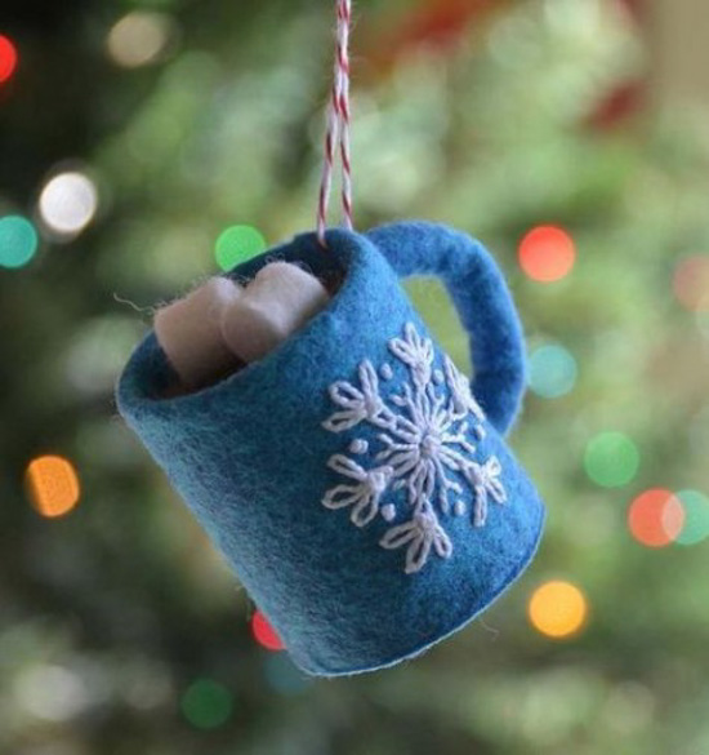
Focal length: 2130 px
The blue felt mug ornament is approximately 0.07 m in width.
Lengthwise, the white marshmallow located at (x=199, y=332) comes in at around 0.02 m.
